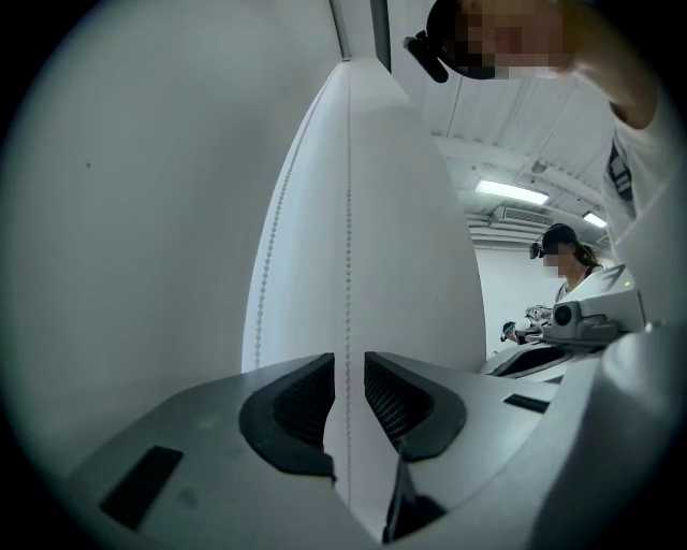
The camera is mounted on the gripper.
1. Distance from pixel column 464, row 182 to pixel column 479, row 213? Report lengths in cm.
78.5cm.
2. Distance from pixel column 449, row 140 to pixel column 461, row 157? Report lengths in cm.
22.8cm.
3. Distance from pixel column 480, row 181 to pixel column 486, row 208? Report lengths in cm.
101.8cm.
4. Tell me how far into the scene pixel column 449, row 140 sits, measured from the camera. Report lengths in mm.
1114mm.
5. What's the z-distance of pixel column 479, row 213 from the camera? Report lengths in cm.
201.1cm.
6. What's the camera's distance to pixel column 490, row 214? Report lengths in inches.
77.9in.
